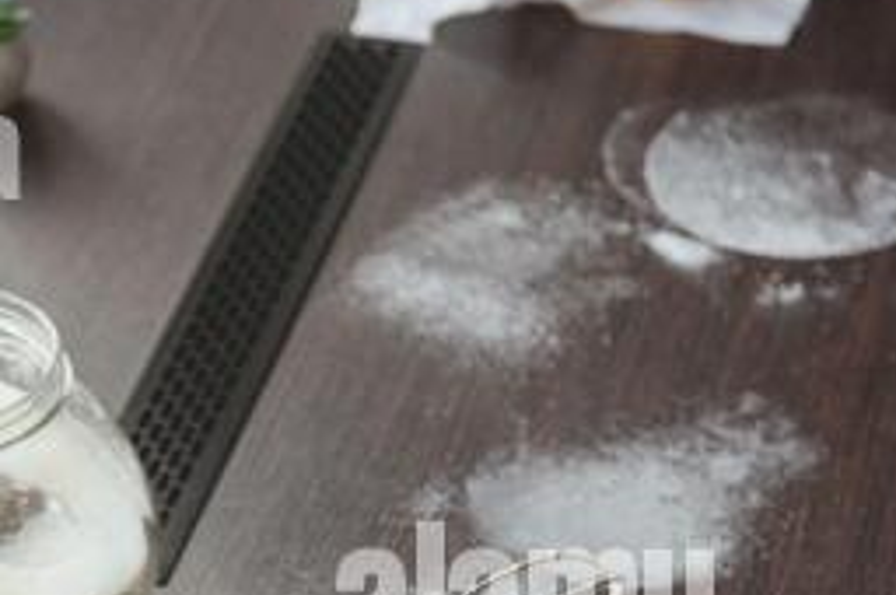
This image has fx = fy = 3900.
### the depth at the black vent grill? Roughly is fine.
Estimated at 1.7 metres.

